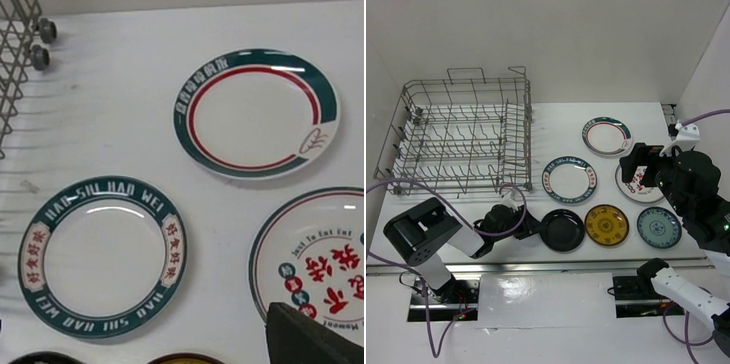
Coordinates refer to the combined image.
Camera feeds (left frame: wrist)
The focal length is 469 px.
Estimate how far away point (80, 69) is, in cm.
67.3
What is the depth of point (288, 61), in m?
0.59
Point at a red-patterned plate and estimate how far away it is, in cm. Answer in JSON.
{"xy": [352, 273], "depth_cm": 48.7}
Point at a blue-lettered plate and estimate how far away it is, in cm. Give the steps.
Pixel: (105, 259)
Opposite edges: (19, 257), (186, 257)
Apparent size = 186 − 19 = 167 px
Actual size ≈ 19.6 cm
Depth = focal length × actual size ÷ apparent size = 469 × 19.6 ÷ 167 = 55.0 cm
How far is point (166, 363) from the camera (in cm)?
48.2
